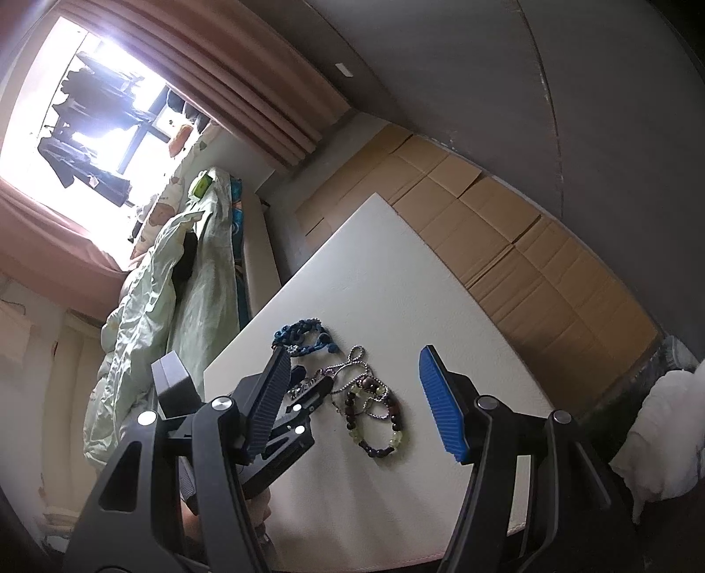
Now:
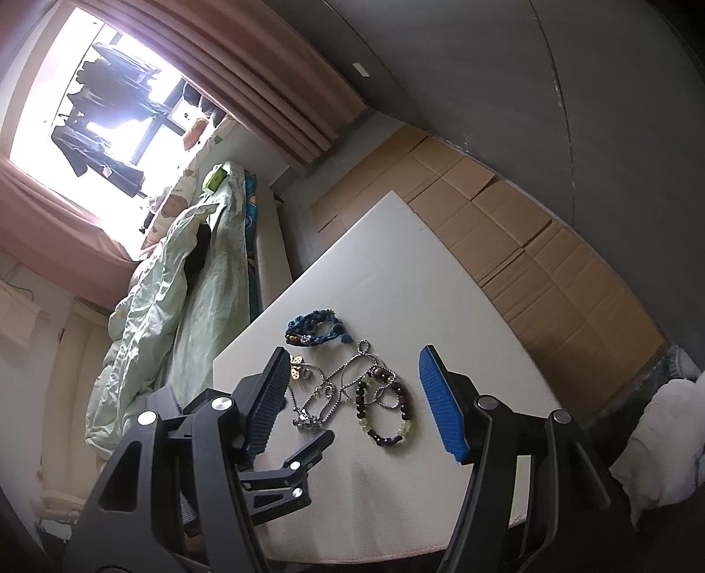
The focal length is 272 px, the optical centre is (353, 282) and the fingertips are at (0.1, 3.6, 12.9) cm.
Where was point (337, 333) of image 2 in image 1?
[324, 343]
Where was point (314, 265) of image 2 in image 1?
[299, 273]
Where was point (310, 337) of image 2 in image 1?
[297, 348]
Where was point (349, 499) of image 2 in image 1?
[342, 511]
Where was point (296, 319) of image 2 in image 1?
[282, 329]
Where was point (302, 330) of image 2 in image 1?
[288, 340]
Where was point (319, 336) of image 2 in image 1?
[306, 346]
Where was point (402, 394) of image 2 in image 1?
[392, 405]
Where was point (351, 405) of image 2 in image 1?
[341, 416]
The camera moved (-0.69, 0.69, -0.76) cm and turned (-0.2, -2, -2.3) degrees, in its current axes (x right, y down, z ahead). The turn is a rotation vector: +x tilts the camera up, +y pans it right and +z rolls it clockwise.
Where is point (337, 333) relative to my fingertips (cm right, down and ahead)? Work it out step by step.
Same point in image 1: (324, 343)
Lens distortion: small
Without the rotation = (324, 343) rotated by (0.2, 2, 2.3) degrees = (331, 341)
Disparity in y = 341 - 333 = 8 px, too small to triangulate
Depth by eye ≈ 28.5 cm
Right of the camera = (x - centre x) · depth / focal length = (337 - 353) · 28.5 / 272 = -1.7 cm
Down from the camera = (y - centre y) · depth / focal length = (333 - 282) · 28.5 / 272 = 5.3 cm
Offset = (right, down, depth) - fingertips = (-1.7, 5.3, 28.5) - (0.1, 3.6, 12.9) = (-1.8, 1.7, 15.6) cm
If I closed now, would that point be between the fingertips? no
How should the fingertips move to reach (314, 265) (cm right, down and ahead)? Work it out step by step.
Same point in image 1: (299, 273)
Lens distortion: small
Without the rotation = (299, 273) rotated by (0.2, 2, 2.3) degrees = (309, 270)
Disparity in x = 309 - 314 = -5 px, too small to triangulate
Depth by eye ≈ 37.5 cm
Right of the camera = (x - centre x) · depth / focal length = (314 - 353) · 37.5 / 272 = -5.4 cm
Down from the camera = (y - centre y) · depth / focal length = (265 - 282) · 37.5 / 272 = -2.3 cm
Offset = (right, down, depth) - fingertips = (-5.4, -2.3, 37.5) - (0.1, 3.6, 12.9) = (-5.5, -5.9, 24.6) cm
If I closed now, would that point be between the fingertips? no
